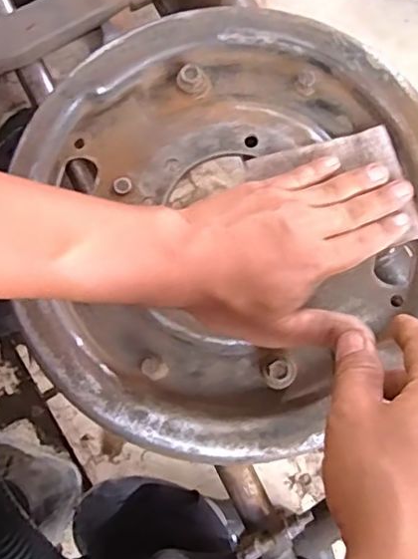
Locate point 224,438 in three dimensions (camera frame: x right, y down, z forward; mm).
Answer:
(10, 96, 364)

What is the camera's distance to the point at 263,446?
362mm

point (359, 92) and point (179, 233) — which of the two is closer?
point (179, 233)

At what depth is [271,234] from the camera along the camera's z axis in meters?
0.335

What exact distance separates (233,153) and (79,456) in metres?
0.452

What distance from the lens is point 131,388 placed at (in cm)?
37.7

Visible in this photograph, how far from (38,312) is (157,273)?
0.112 meters

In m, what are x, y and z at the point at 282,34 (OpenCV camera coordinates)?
(0.051, -0.170, 0.398)

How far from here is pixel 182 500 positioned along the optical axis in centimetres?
59.3

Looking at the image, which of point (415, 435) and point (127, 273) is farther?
point (127, 273)

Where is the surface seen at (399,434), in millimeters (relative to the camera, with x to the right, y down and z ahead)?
(72, 59, 222)

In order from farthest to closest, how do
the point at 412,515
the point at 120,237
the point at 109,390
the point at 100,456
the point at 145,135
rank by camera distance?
the point at 100,456 → the point at 145,135 → the point at 109,390 → the point at 120,237 → the point at 412,515

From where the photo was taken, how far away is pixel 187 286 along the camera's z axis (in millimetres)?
321

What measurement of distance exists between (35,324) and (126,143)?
0.135m

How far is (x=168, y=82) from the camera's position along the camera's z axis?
1.371 feet

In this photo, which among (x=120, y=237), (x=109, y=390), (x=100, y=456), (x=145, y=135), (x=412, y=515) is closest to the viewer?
(x=412, y=515)

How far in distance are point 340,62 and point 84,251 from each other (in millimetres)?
225

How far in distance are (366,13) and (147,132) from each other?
1.793 ft

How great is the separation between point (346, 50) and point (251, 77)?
6.9cm

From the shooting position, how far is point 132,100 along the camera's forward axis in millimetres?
416

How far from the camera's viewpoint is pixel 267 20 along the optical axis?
40.0cm

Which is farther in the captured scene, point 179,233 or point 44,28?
point 44,28

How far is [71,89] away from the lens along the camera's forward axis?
0.408 m
